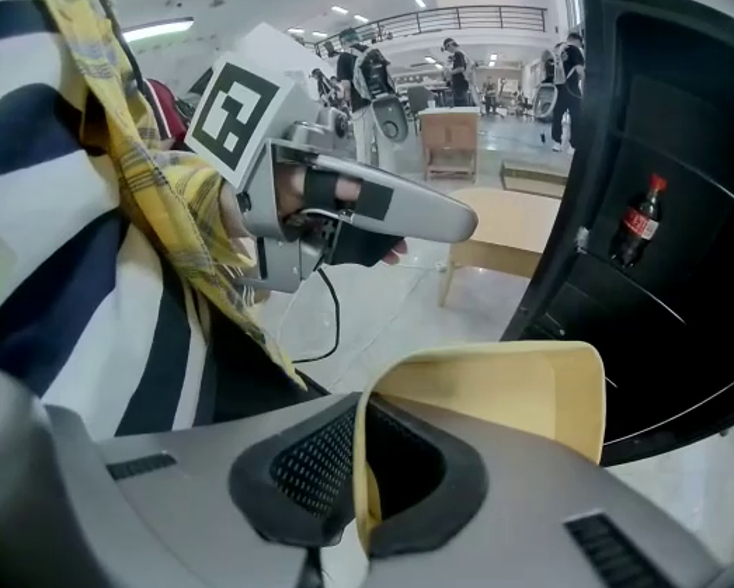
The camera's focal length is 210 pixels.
Q: Which sits closer to the camera, the surface at (358, 313) or the surface at (562, 243), in this frame? Reply in plain English.
A: The surface at (562, 243) sits closer.
Q: Which sits closer to the camera, the surface at (425, 173) or the surface at (496, 260), in this frame? Reply in plain English.
A: The surface at (496, 260) sits closer.
Q: Which sits closer to the camera, the surface at (282, 232) or the surface at (468, 312), in this frame? Reply in plain English.
A: The surface at (282, 232) sits closer.
Q: Say whether the surface at (435, 150) is located less than 100 centimeters from the camera that shot this. (Y/N)
A: N.
Q: What's the length of the vector from the surface at (562, 243) to the surface at (496, 260)? Give it in cm. Reply in plain English.
A: It's about 49.3 centimeters.
Q: distance from the surface at (282, 232) to the surface at (358, 313)? Give it in cm. Reply in plain English.
A: approx 103.9 centimeters
